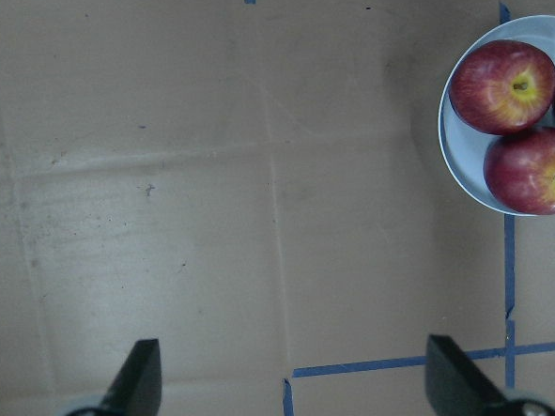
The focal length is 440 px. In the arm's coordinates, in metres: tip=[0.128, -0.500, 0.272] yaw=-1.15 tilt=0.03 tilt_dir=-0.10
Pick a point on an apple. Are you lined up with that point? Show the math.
Apple: pixel (501, 89)
Going straight down, the gripper lands at: (268, 228)
Gap right in the picture ≈ 0.187 m
Gap up in the picture ≈ 0.119 m
Picture right, in the arm's axes = (cos(yaw), sin(yaw)) = (cos(-1.15), sin(-1.15)) = (0.408, -0.913)
Picture up, in the arm's axes = (-sin(yaw), cos(yaw)) = (0.913, 0.408)
Move = gap right * picture right + gap up * picture up = 0.187 * (0.408, -0.913) + 0.119 * (0.913, 0.408) = (0.185, -0.122) m
New position = tip + move = (0.128, -0.500) + (0.185, -0.122) = (0.313, -0.622) m
Length of the move = sqrt(0.185^2 + (-0.122)^2) = 0.222 m
Lined up (within 0.02 m)? 0.222 >= 0.02, so no
